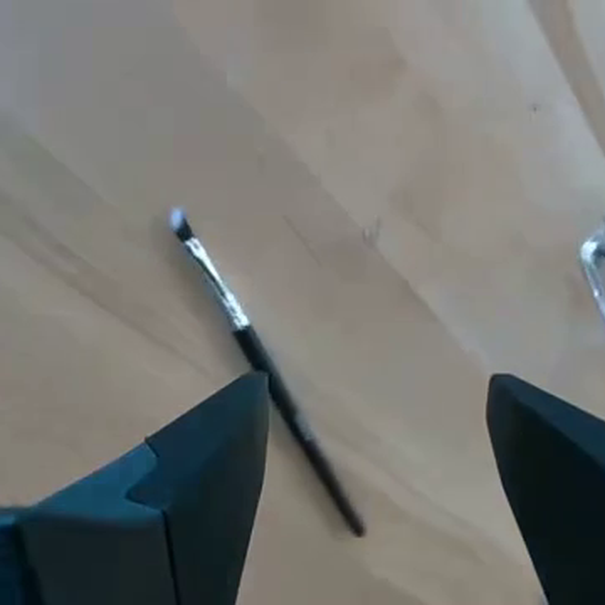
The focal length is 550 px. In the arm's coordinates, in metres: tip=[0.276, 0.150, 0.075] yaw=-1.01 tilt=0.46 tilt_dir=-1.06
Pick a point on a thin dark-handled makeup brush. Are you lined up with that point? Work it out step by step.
Thin dark-handled makeup brush: at (246, 336)
Spot straight below the gripper: (266, 292)
Error right in the picture ≈ -0.007 m
Error up in the picture ≈ -0.013 m
Picture right, in the arm's axes = (cos(yaw), sin(yaw)) = (cos(-1.01), sin(-1.01)) = (0.532, -0.847)
Picture up, in the arm's axes = (-sin(yaw), cos(yaw)) = (0.847, 0.532)
Move = error right × picture right + error up × picture up = -0.007 × (0.532, -0.847) + (-0.013) × (0.847, 0.532) = (-0.015, -0.001) m
New position = tip + move = (0.276, 0.150) + (-0.015, -0.001) = (0.261, 0.149) m
Length of the move = √((-0.015)² + (-0.001)²) = 0.015 m
Lined up (within 0.02 m)? 0.015 < 0.02, so yes
